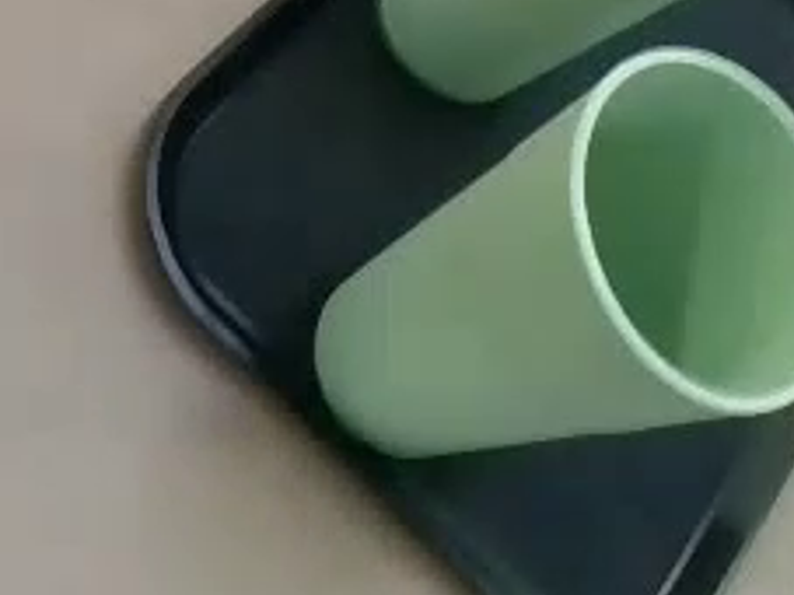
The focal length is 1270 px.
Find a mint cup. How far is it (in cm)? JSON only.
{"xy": [645, 271], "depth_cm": 33.3}
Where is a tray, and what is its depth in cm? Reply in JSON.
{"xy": [295, 155], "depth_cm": 39.7}
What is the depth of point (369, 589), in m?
0.392
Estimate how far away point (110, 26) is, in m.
0.387
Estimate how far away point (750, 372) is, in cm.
29.0
